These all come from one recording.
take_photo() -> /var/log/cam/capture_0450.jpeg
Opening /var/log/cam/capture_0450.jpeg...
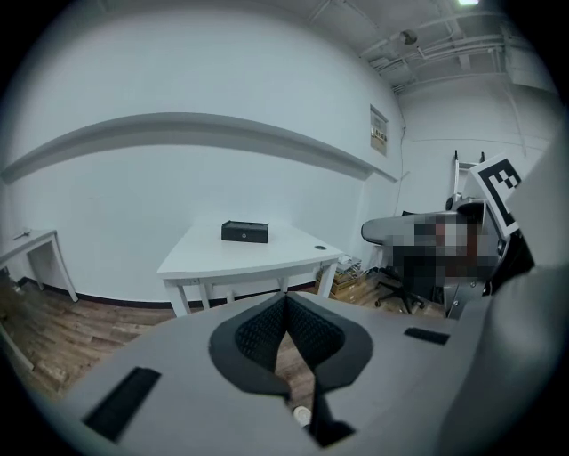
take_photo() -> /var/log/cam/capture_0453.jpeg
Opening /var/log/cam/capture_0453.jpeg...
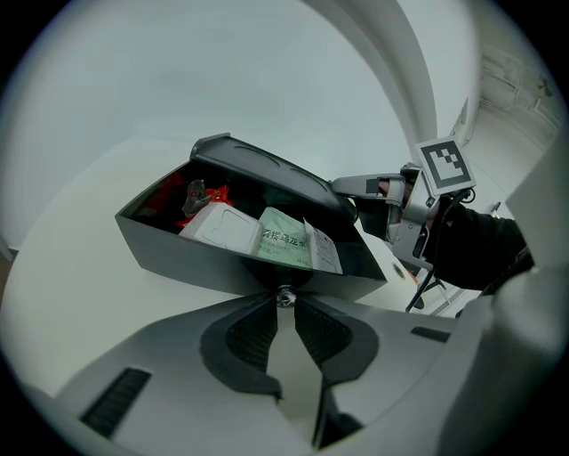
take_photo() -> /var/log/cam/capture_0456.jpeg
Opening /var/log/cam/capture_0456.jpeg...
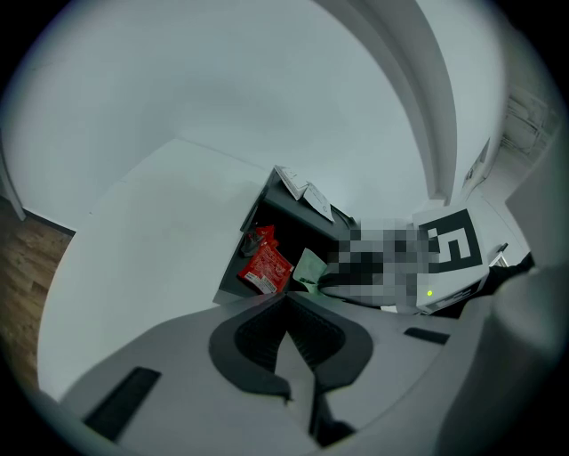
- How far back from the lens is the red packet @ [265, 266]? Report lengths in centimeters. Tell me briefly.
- 18 cm, roughly.
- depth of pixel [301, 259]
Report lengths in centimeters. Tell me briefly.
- 21 cm, roughly.
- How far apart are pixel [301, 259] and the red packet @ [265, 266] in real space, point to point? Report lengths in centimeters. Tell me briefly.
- My estimate is 7 cm.
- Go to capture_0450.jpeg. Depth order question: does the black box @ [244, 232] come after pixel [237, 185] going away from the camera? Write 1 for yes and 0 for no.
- 0
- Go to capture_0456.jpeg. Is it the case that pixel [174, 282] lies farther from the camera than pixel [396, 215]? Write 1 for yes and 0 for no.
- 0
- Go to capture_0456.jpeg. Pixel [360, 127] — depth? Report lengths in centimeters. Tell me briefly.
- Approximately 40 cm.
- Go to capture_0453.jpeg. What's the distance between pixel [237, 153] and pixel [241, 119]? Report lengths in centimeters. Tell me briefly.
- Around 29 cm, point to point.
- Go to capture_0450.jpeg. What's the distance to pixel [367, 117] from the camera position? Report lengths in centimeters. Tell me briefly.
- Roughly 112 cm from the viewpoint.
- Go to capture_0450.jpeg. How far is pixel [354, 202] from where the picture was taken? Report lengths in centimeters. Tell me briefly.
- Roughly 153 cm from the viewpoint.
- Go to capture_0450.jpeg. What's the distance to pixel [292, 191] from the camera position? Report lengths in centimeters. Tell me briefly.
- Somewhere near 116 cm.
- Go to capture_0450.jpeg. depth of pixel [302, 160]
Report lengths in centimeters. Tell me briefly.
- Around 113 cm.
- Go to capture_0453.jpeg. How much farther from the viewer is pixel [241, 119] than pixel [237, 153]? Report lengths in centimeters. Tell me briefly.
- Around 16 cm, I think.
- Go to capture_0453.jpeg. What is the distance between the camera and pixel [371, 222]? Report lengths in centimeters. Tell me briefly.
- Depth: 20 cm.
